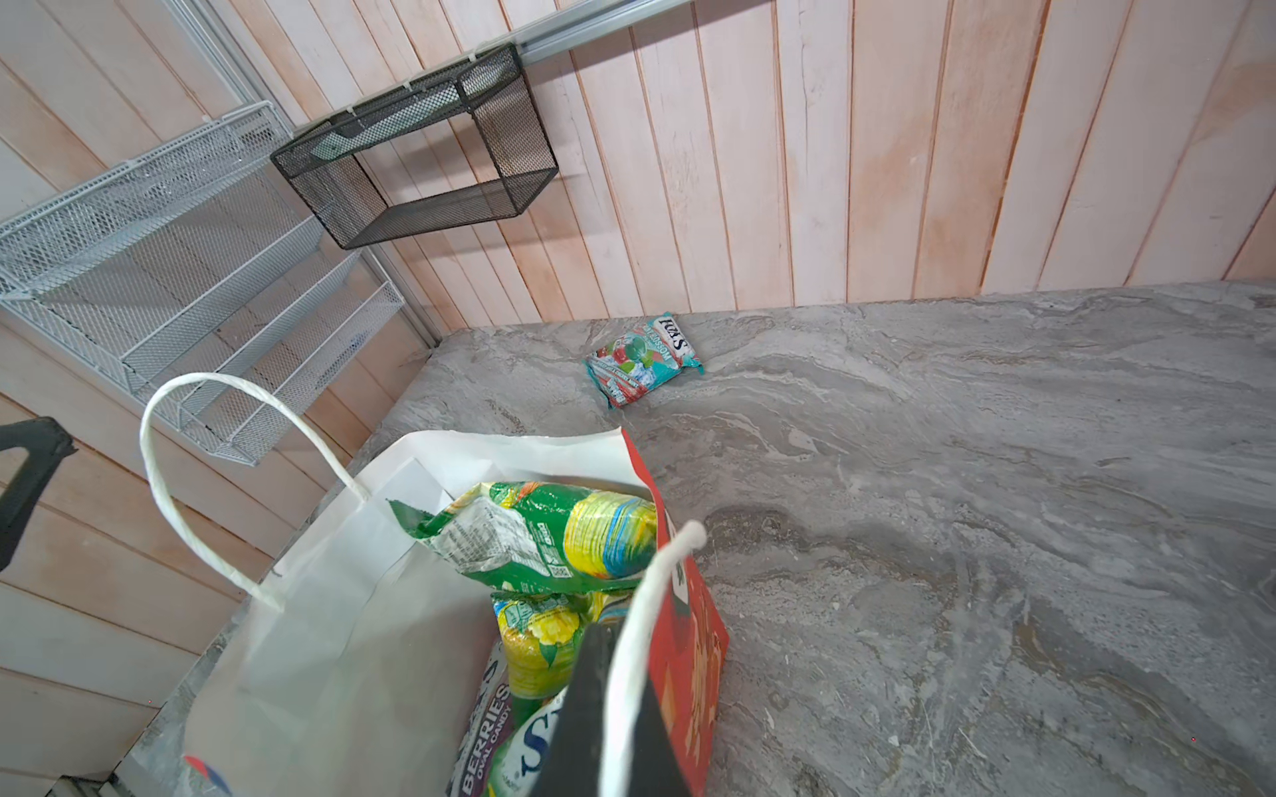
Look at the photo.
Q: the teal snack pouch at x=648, y=355, width
I need it in centimeters.
A: 13.8 centimeters.
Q: Estimate depth: the teal snack pouch at x=648, y=355. I need it in centimeters.
A: 59.8 centimeters.
